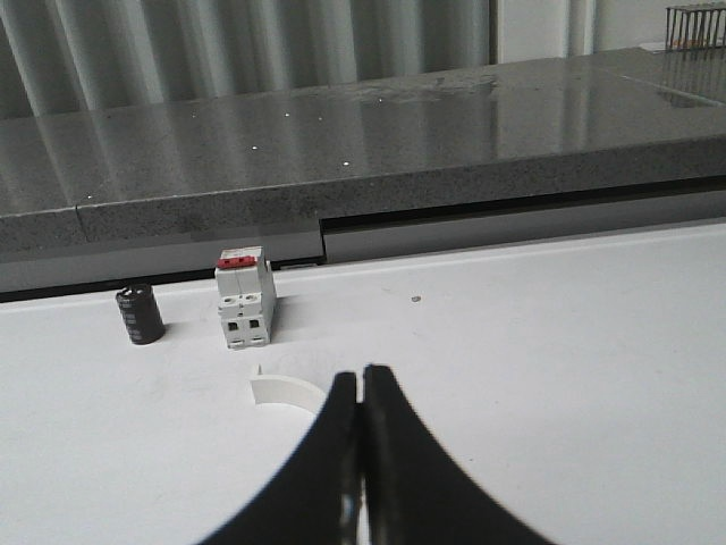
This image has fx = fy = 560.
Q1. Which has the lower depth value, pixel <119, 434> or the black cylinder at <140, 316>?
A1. Pixel <119, 434> is closest.

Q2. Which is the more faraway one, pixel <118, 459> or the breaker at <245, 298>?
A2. That would be the breaker at <245, 298>.

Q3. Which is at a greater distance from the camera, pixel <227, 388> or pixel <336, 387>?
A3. pixel <227, 388>

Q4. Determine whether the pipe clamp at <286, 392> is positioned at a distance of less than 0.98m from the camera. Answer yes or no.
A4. yes

